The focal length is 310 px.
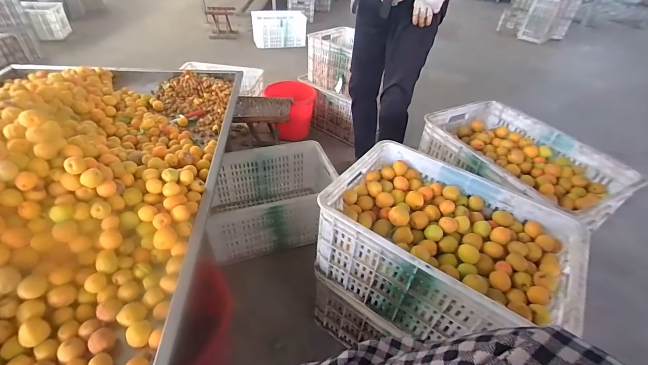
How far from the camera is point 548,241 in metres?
0.73

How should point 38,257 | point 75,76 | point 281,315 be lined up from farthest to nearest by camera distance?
point 75,76
point 281,315
point 38,257

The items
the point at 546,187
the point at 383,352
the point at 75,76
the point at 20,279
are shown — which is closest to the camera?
the point at 383,352

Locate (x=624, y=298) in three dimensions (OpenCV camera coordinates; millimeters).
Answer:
(1103, 425, 1158)

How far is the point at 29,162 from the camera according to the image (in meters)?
0.65

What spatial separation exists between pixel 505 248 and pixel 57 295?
0.96 meters

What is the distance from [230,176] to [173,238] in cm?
64.7

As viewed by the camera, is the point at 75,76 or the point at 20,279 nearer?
the point at 20,279

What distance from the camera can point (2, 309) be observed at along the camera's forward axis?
558 mm

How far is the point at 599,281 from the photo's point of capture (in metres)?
1.20

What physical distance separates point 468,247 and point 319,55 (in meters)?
1.44

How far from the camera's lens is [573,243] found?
696 mm

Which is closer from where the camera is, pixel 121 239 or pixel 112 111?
pixel 121 239

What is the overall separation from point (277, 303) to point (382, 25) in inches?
44.27

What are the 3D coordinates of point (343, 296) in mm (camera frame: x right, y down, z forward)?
(51, 309, 835)

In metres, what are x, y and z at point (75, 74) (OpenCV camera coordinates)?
(-1.046, -0.454, 1.273)

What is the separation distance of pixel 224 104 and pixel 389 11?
74.6cm

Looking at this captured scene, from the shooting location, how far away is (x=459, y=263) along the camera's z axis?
706mm

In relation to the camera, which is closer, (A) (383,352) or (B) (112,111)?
(A) (383,352)

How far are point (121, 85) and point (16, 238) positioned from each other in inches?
43.28

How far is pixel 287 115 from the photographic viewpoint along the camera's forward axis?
60.16 inches

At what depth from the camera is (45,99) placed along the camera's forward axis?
980 millimetres

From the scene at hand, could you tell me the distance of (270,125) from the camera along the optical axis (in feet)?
5.22
